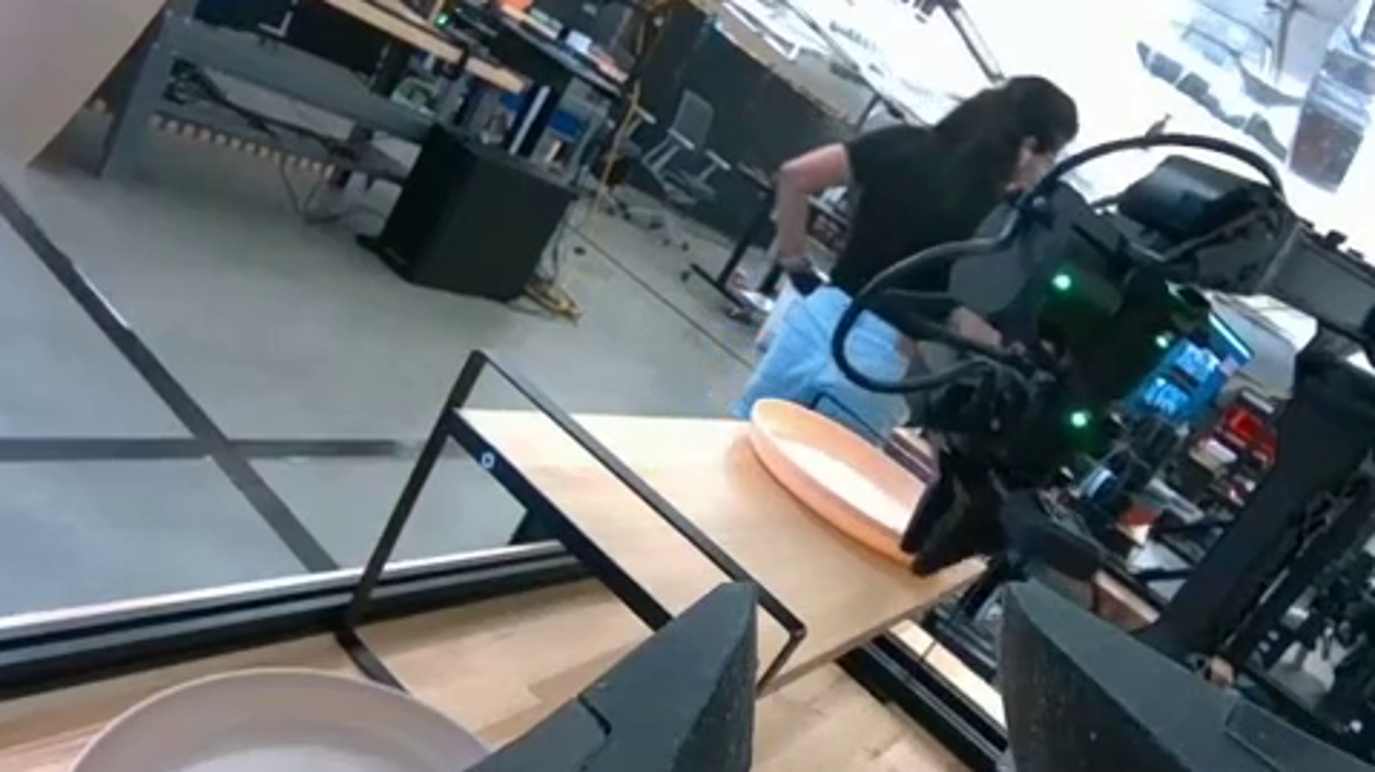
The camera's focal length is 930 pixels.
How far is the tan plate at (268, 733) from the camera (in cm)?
37.2
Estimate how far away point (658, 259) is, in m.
5.216
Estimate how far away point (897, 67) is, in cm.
479.5
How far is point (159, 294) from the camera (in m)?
2.561
